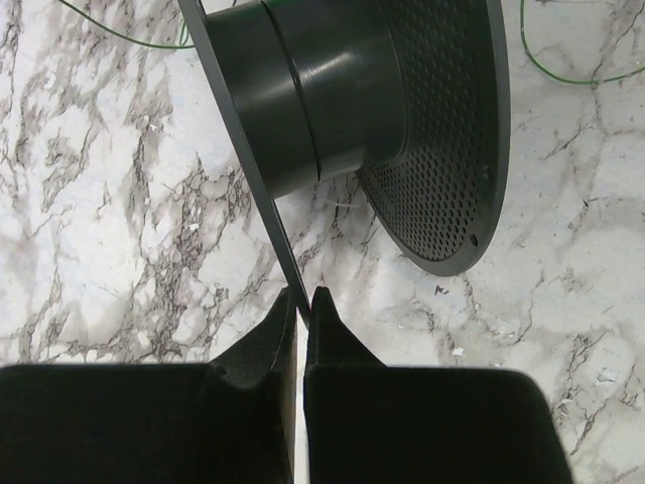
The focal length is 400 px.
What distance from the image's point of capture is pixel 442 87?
0.130 meters

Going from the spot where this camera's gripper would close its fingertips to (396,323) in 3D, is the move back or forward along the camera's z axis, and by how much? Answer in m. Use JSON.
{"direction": "forward", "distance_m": 0.140}

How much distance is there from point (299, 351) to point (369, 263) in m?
0.206

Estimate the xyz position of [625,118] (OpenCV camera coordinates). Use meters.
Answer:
(0.184, -0.079, 0.240)

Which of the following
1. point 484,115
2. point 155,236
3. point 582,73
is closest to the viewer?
point 484,115

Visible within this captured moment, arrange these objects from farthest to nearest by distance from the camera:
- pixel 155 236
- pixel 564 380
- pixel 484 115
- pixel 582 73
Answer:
pixel 155 236 → pixel 564 380 → pixel 582 73 → pixel 484 115

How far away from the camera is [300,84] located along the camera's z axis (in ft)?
0.473

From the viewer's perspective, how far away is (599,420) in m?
0.264

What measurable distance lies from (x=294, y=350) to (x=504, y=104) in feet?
0.292

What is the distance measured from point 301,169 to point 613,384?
10.02 inches

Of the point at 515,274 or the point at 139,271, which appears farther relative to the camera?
the point at 139,271

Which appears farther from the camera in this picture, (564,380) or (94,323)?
(94,323)

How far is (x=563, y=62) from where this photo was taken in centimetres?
24.5

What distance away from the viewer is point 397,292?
286 millimetres

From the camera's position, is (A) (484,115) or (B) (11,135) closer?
(A) (484,115)

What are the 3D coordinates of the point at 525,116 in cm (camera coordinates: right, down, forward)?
(12.9, -8.4, 25.3)

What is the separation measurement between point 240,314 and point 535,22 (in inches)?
11.38

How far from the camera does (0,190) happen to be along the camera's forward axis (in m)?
0.362

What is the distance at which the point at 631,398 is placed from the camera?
258 mm

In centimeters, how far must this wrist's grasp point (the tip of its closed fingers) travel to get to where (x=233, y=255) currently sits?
17.8

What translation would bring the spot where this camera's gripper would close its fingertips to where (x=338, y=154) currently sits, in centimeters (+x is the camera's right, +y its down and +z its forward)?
(1.2, -5.7, 1.4)

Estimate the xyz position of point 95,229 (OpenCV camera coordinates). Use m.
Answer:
(-0.201, -0.015, 0.342)

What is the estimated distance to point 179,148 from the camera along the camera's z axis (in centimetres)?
31.4

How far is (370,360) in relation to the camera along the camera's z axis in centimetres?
8.2

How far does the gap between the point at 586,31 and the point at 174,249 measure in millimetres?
326

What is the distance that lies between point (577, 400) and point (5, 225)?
49.8cm

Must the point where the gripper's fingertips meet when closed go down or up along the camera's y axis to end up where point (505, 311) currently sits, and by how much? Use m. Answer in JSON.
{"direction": "down", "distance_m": 0.025}
